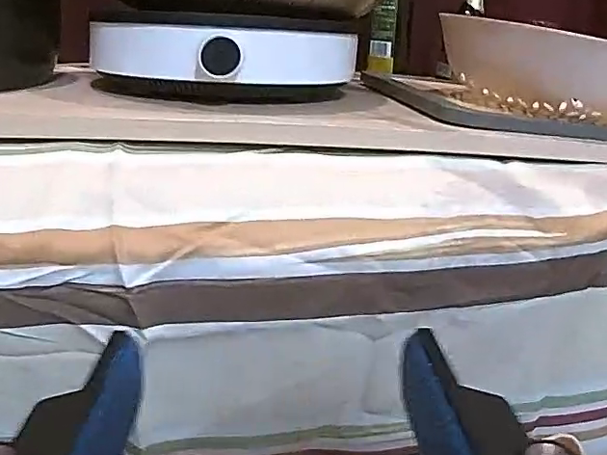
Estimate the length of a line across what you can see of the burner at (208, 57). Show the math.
Physical span ≈ 23.2 cm
Endpoints: (90, 53), (354, 62)
Apparent span = sqrt((354 - 90)^2 + (62 - 53)^2) = 264 px
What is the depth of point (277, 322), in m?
0.37
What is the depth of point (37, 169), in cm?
37.1
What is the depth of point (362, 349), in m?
0.38
